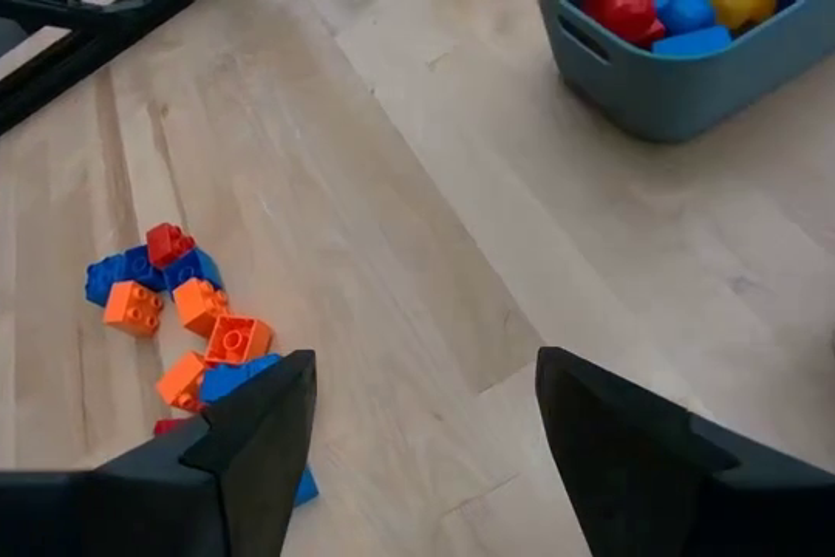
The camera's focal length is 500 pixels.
left/right shift for the orange block at (133, 307): left by 0.19 meters
the blue block at (195, 265) ahead of fingertips along the approach axis: 0.25 meters
the blue block at (195, 265) left/right from fingers: left by 0.15 meters
fingertips → the red block at (167, 242): 0.32 meters
